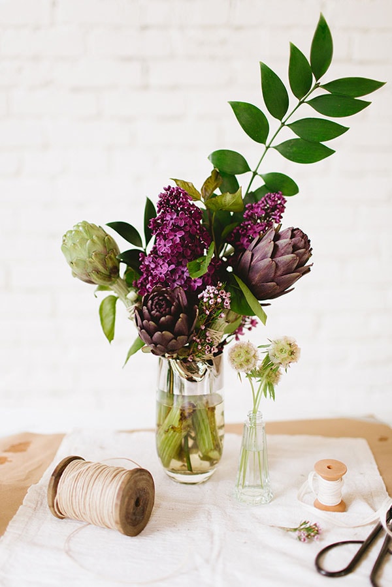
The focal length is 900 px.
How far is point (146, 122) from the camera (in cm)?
141.9
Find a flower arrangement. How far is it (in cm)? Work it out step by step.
Location: (218, 242)
Edges: (159, 448), (329, 30)
Span in the image = √((329 − 159)² + (448 − 30)²) = 451 px
Actual span ≈ 53.4 cm
Depth = focal length × actual span ÷ span in the image = 900 × 53.4 ÷ 451 = 106.6 cm
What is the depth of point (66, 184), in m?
1.430
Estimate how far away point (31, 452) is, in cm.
123.6
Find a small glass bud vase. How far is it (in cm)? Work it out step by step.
Location: (253, 464)
Edges: (253, 505), (254, 412)
Span in the image = √((254 − 253)² + (505 − 412)²) = 93 px
Actual span ≈ 11.3 cm
Depth = focal length × actual span ÷ span in the image = 900 × 11.3 ÷ 93 = 109.4 cm
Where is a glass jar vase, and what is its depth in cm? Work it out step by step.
Location: (190, 417)
Edges: (189, 482), (190, 362)
Span in the image = √((190 − 189)² + (482 − 362)²) = 120 px
Actual span ≈ 14.8 cm
Depth = focal length × actual span ÷ span in the image = 900 × 14.8 ÷ 120 = 111.0 cm
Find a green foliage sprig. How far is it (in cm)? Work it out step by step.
Location: (301, 128)
Edges: (230, 192), (332, 43)
Span in the image = √((332 − 230)² + (192 − 43)²) = 181 px
Actual span ≈ 22.1 cm
Depth = focal length × actual span ÷ span in the image = 900 × 22.1 ÷ 181 = 109.9 cm
